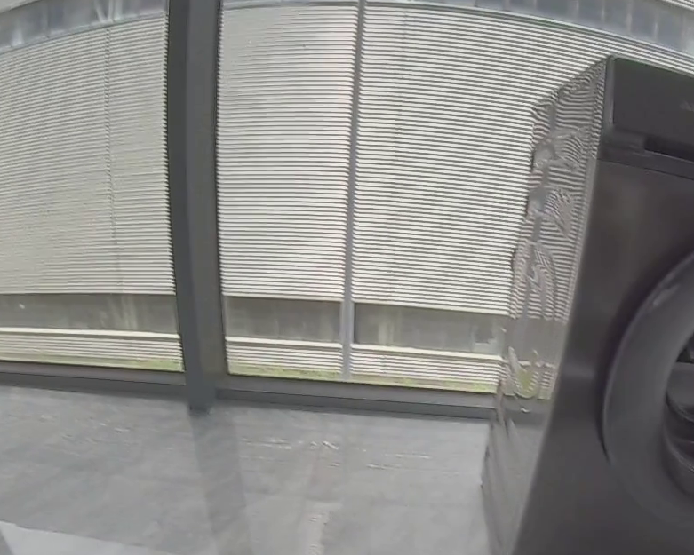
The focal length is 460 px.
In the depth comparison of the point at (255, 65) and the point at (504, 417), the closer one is the point at (504, 417).
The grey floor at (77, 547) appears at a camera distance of 0.74 meters.
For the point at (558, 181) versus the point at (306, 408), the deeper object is the point at (306, 408).
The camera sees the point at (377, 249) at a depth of 1.31 meters.
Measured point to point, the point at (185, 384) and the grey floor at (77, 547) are 0.60 meters apart.
